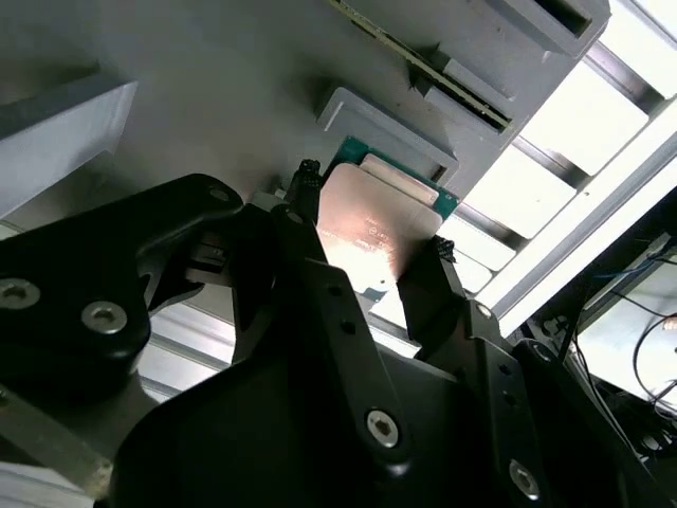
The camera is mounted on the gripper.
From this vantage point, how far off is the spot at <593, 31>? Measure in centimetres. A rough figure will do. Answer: 13 cm
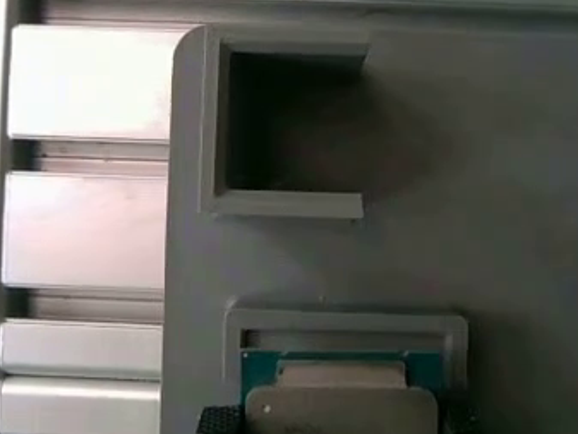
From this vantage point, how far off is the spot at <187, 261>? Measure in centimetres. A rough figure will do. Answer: 18 cm
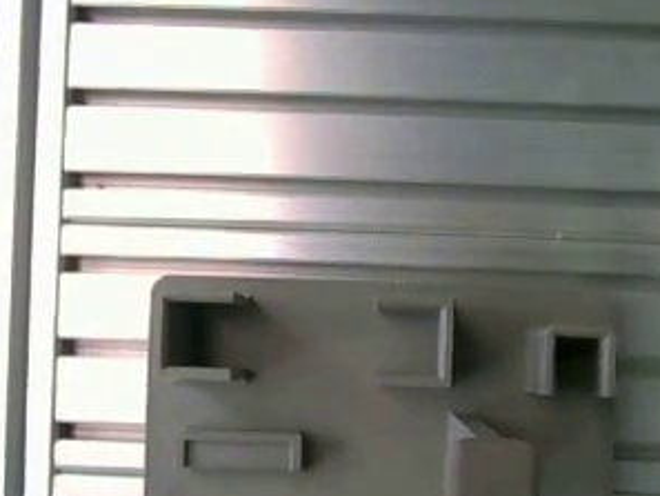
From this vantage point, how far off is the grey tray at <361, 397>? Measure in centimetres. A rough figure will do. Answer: 41 cm
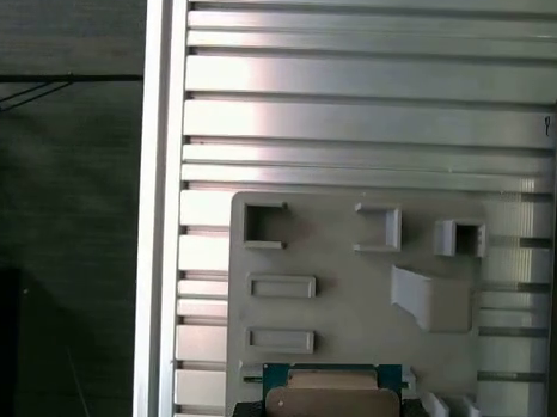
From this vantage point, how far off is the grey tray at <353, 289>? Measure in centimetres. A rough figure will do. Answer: 40 cm
